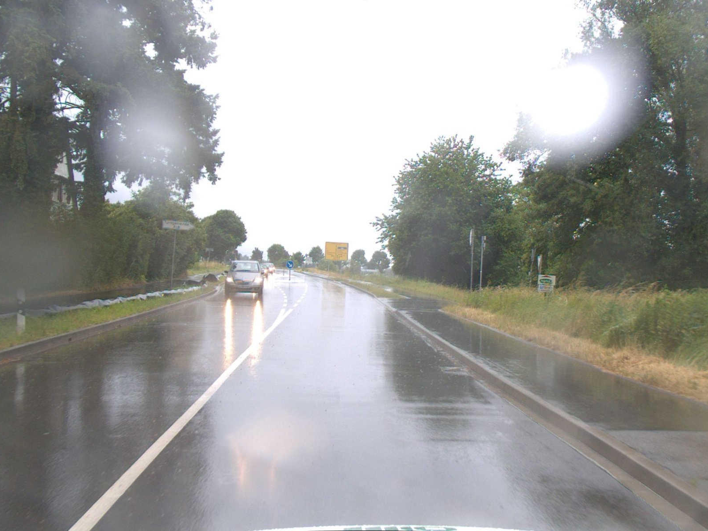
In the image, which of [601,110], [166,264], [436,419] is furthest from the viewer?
[166,264]

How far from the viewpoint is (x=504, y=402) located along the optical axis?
26.4ft

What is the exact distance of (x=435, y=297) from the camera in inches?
1724

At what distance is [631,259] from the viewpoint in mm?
36041

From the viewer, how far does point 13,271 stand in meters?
29.4

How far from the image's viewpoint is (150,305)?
21.7 m

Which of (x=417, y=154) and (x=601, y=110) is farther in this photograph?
(x=417, y=154)

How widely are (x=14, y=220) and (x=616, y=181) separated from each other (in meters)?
27.5

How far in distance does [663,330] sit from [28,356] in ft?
36.4

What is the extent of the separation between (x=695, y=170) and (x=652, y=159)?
2352 mm

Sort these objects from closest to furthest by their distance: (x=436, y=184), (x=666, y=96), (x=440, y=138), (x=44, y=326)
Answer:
(x=44, y=326)
(x=666, y=96)
(x=436, y=184)
(x=440, y=138)

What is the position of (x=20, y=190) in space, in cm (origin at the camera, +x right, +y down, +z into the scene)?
(-1184, -255, 2552)

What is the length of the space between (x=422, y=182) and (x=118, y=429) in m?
62.8

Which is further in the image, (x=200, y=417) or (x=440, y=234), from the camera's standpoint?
(x=440, y=234)

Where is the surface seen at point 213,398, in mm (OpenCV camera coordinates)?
(-1607, 1443, 8198)

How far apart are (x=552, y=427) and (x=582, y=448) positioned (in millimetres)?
937

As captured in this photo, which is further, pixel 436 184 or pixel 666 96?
pixel 436 184

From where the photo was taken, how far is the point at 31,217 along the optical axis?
25.8 meters

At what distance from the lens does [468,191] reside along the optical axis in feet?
213

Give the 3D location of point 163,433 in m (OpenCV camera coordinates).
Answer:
(-1.69, 1.42, 6.37)

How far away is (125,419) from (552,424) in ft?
14.0

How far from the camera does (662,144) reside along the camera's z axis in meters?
37.0

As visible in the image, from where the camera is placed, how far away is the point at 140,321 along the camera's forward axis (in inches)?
728
